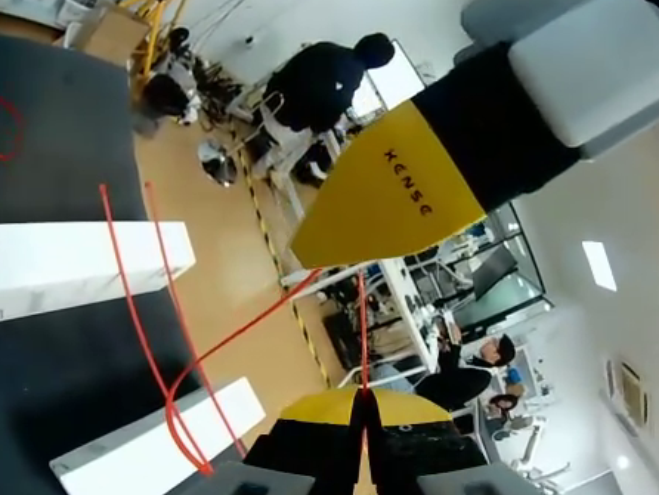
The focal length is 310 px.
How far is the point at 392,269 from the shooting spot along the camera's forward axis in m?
1.82

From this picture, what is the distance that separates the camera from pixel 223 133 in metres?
2.20

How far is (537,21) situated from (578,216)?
154.22 inches

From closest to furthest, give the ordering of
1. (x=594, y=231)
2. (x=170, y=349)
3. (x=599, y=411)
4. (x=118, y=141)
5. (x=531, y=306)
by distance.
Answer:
(x=170, y=349) → (x=118, y=141) → (x=594, y=231) → (x=599, y=411) → (x=531, y=306)

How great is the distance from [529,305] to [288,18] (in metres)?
5.97

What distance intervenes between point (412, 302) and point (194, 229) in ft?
4.50

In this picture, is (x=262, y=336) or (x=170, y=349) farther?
(x=262, y=336)

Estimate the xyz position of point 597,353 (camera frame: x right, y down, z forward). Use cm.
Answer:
(386.2, 156.8, 308.7)

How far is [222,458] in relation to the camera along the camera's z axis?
375 millimetres

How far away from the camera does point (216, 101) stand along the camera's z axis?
2240mm

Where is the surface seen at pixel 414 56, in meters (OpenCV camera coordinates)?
(1.039, -2.515, 3.427)

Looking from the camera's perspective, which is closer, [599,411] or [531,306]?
[599,411]

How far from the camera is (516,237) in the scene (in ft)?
17.33

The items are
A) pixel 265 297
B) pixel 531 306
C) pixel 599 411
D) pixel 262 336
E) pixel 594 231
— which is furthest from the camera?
pixel 531 306

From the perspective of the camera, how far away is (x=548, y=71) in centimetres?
5.7

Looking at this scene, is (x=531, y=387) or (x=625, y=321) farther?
(x=531, y=387)

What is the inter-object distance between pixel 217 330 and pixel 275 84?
1.33 metres

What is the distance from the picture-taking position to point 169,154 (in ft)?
5.28

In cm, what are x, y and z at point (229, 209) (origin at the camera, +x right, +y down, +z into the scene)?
(-65.2, -24.9, 195.1)

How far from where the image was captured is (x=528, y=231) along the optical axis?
507.3 centimetres

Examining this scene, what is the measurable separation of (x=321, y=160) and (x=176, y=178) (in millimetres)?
1739

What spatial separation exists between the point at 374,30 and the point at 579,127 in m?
3.54

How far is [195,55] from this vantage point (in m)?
2.15
